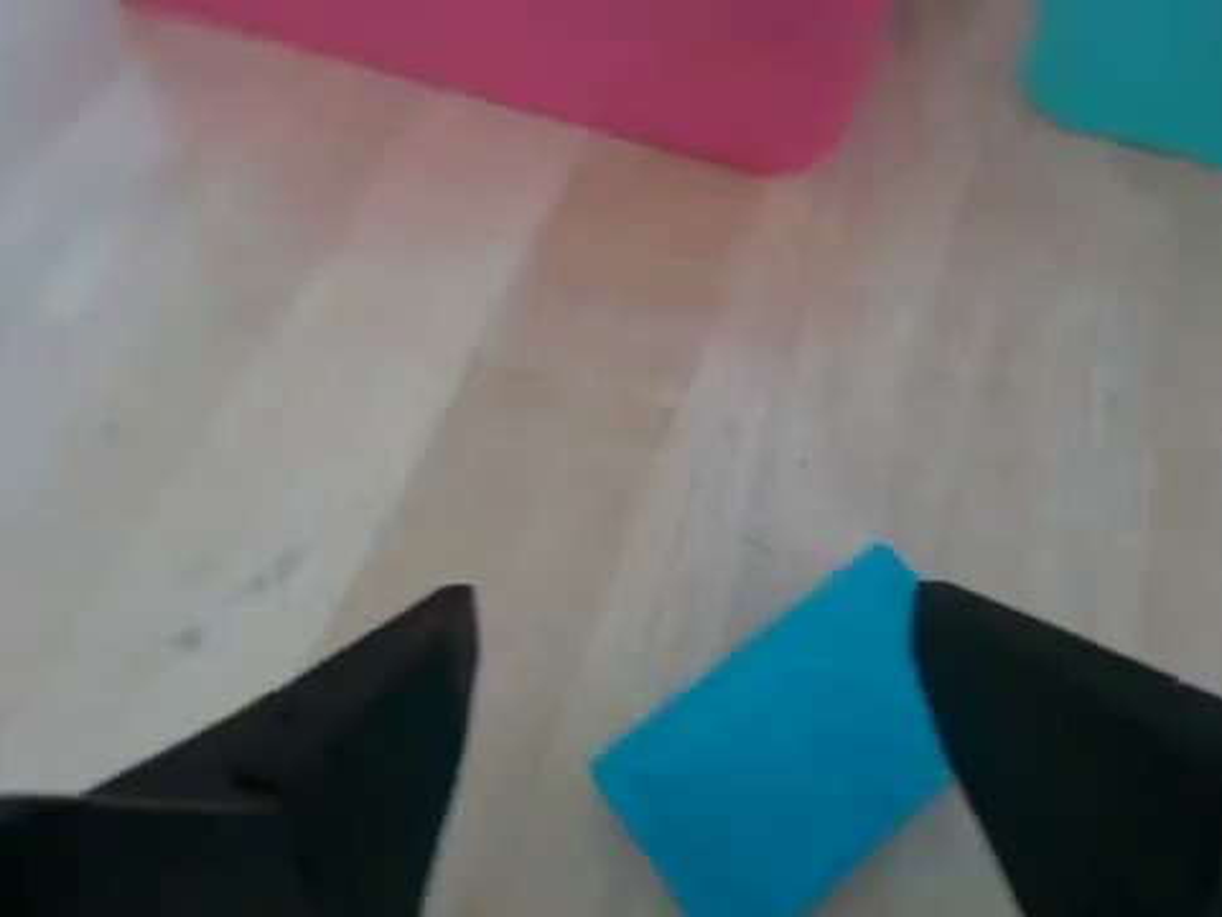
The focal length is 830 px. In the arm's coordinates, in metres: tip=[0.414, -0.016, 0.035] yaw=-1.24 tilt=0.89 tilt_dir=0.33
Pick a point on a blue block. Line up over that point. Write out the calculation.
Blue block: at (785, 742)
Where the gripper would land: (674, 686)
Offset right in the image ≈ 0.018 m
Offset up in the image ≈ -0.009 m
Image right, in the arm's axes = (cos(yaw), sin(yaw)) = (cos(-1.24), sin(-1.24)) = (0.325, -0.946)
Image up, in the arm's axes = (-sin(yaw), cos(yaw)) = (0.946, 0.325)
Move = offset right × image right + offset up × image up = 0.018 × (0.325, -0.946) + (-0.009) × (0.946, 0.325) = (-0.003, -0.020) m
Goal = tip + move = (0.414, -0.016) + (-0.003, -0.020) = (0.411, -0.036) m
Distance to move = √((-0.003)² + (-0.020)²) = 0.02022 m
Lined up already (within 0.02 m)? 0.02022 ≥ 0.02, so no
